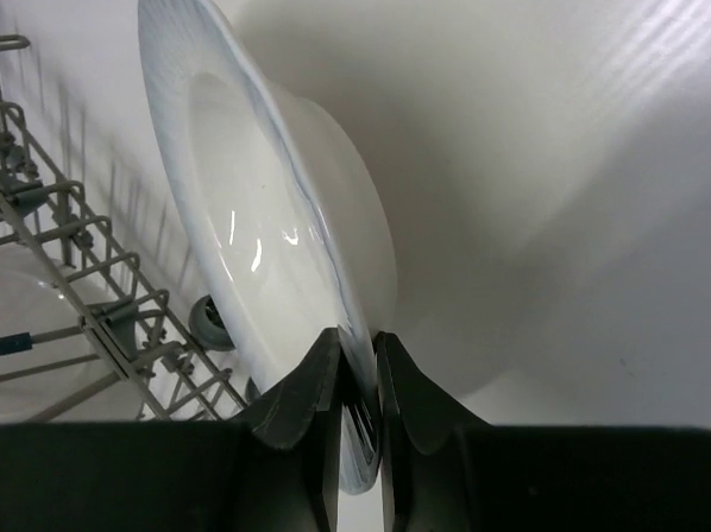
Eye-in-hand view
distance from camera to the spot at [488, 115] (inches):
5.5
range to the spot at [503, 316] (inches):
6.4
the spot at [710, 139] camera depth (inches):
4.3
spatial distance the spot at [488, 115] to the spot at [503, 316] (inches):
2.7
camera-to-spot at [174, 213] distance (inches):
11.4
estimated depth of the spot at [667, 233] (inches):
4.8
